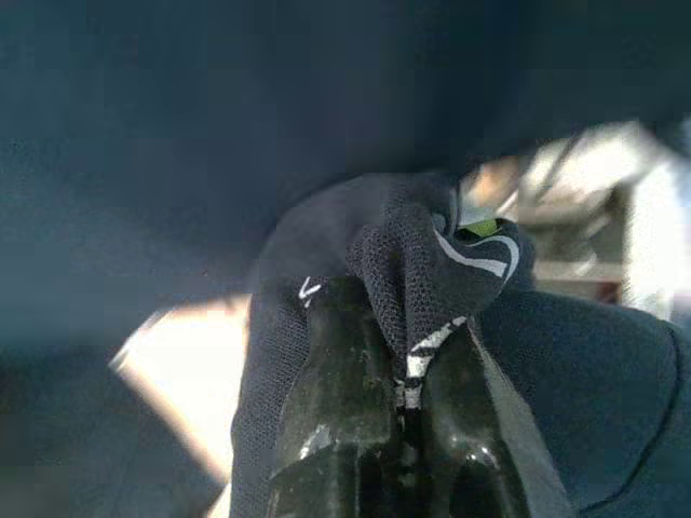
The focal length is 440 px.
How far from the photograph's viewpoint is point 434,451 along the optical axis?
2.36 inches

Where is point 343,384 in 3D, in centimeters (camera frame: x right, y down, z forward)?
(-0.1, 1.8, 6.1)

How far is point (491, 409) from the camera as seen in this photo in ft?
0.189

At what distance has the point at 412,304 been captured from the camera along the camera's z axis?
0.217 ft

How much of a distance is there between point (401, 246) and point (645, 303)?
1.119ft

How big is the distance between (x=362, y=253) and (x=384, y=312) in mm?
12

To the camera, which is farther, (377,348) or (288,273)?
(288,273)

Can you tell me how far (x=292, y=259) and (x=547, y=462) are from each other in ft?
0.235

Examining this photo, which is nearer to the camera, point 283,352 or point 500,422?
point 500,422

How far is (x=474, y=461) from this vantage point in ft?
0.181

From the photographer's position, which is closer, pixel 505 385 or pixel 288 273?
pixel 505 385

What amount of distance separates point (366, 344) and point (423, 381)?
0.40 inches

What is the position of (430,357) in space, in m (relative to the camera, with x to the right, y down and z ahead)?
(0.012, 0.015, 0.065)

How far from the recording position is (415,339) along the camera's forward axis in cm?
6.5

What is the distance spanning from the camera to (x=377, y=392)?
61mm

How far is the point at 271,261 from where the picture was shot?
11.4 cm

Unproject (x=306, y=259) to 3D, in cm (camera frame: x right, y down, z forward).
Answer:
(-1.1, 0.1, 10.7)

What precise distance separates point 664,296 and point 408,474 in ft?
1.014

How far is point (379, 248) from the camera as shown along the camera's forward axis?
7.0cm

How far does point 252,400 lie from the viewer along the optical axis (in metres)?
0.102
